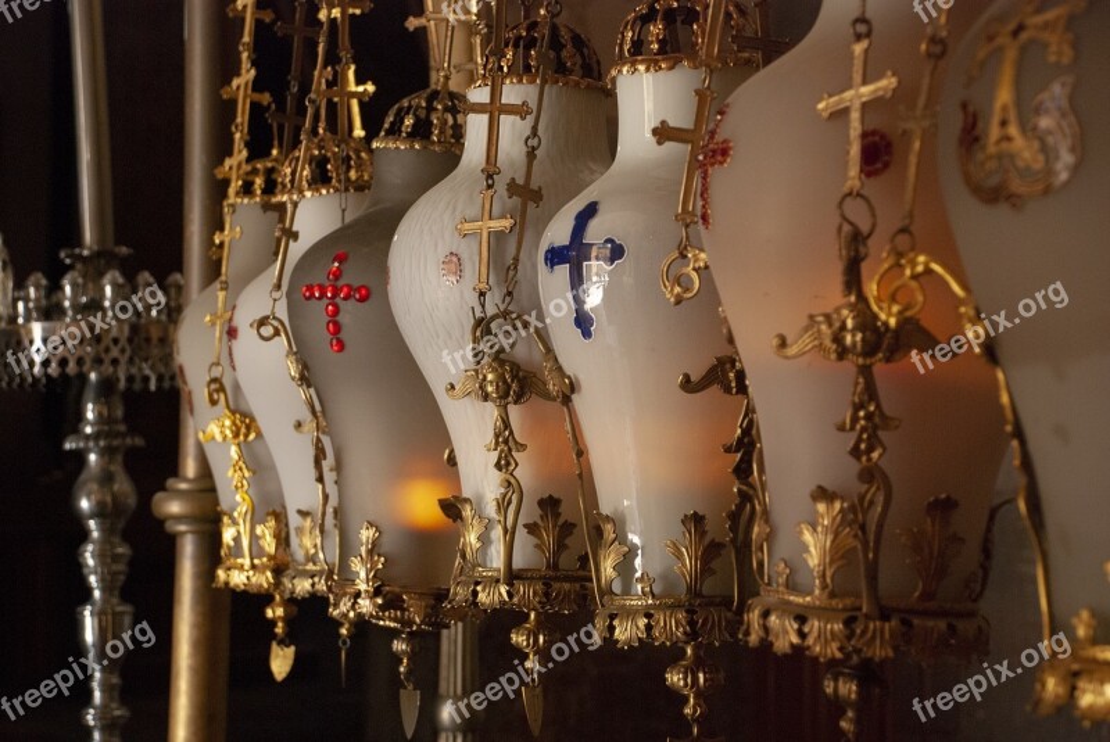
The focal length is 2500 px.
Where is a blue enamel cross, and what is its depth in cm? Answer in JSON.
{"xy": [579, 262], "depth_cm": 162.6}
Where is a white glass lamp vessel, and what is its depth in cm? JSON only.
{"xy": [455, 266], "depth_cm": 177.7}
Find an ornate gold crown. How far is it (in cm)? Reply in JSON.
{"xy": [562, 47], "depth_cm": 183.7}
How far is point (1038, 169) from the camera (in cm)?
127.8
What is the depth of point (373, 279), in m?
1.951
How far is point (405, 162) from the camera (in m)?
2.045
